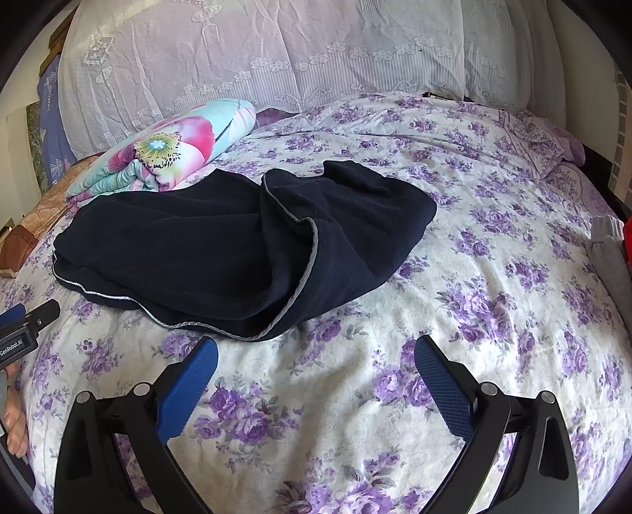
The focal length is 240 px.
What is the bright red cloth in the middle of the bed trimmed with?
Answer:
It's black or dark navy, with pale trim.
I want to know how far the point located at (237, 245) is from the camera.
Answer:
21.5 cm
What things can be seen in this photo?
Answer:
A bed with a flowered sheet, a dark cloth with pale trim, a folded colourful fabric, a pale cloth draped at the back, and gripper jaws.
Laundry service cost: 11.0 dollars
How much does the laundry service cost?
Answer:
The laundry service costs 11.0 dollars.
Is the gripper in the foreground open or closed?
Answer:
The gripper is open.
